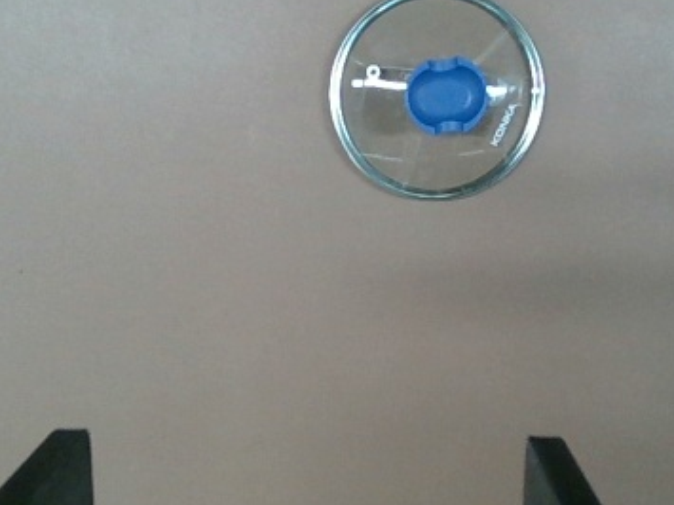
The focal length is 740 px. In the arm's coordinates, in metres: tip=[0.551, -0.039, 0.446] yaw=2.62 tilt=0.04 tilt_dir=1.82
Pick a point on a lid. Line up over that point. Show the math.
Lid: pixel (437, 95)
Where the gripper would land: (330, 213)
Error right in the image: about 0.083 m
Error up in the image: about 0.094 m
Image right, in the arm's axes = (cos(yaw), sin(yaw)) = (cos(2.62), sin(2.62)) = (-0.867, 0.498)
Image up, in the arm's axes = (-sin(yaw), cos(yaw)) = (-0.498, -0.867)
Move = error right * image right + error up * image up = 0.083 * (-0.867, 0.498) + 0.094 * (-0.498, -0.867) = (-0.119, -0.040) m
Goal = tip + move = (0.551, -0.039) + (-0.119, -0.040) = (0.432, -0.079) m
Length of the move = sqrt((-0.119)^2 + (-0.040)^2) = 0.126 m
Lined up to begin with (within 0.02 m)? 0.126 >= 0.02, so no
